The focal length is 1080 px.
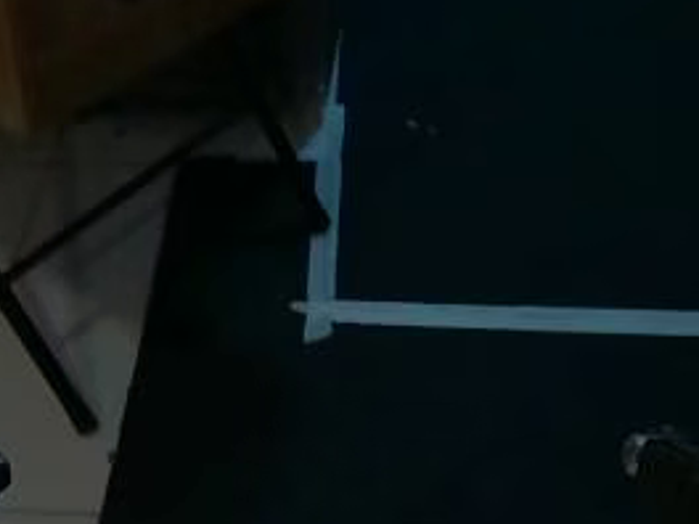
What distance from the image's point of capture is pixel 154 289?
1.220 m

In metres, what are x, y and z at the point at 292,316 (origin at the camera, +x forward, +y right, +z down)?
(1.191, -0.062, 0.060)

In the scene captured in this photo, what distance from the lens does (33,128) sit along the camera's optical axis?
2.531ft

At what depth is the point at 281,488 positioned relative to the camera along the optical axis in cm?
101.5

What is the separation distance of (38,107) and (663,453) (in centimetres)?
71.1

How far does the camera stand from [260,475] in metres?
1.025

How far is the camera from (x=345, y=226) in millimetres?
1308

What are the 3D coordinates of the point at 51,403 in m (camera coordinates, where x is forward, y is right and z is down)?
(1.092, -0.306, 0.146)

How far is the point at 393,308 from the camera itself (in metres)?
1.201

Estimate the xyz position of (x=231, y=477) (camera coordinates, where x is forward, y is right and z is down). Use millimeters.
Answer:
(1025, -112, 206)

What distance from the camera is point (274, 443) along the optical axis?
3.466 ft

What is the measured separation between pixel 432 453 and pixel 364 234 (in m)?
0.336

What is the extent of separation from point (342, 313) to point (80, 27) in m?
0.515

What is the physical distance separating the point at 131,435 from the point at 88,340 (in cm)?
14.8

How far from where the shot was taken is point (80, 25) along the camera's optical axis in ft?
2.510

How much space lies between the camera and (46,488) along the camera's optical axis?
3.328 ft
